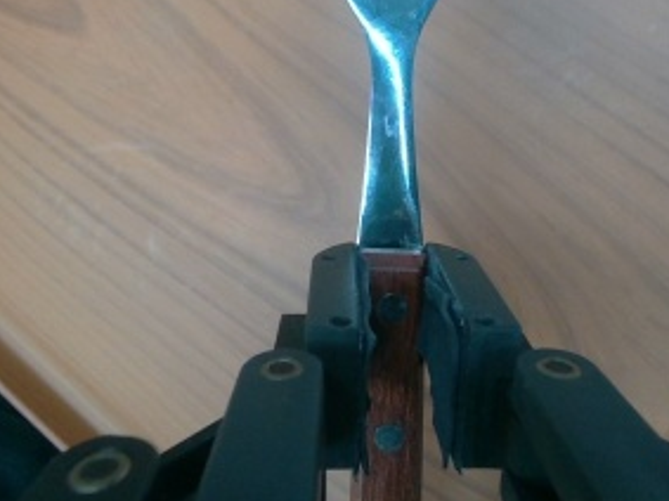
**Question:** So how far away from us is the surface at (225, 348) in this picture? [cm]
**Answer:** 17.1 cm

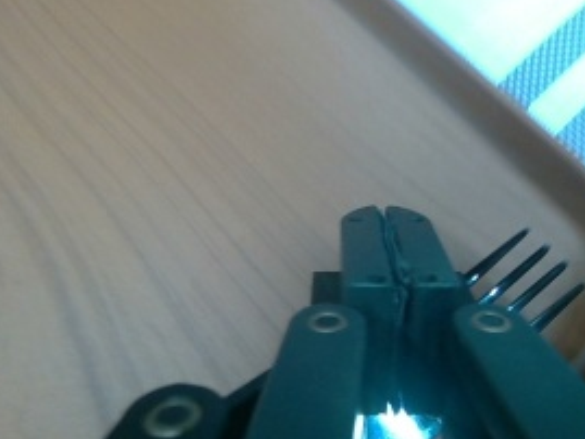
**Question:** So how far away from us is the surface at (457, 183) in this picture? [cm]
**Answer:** 12.9 cm

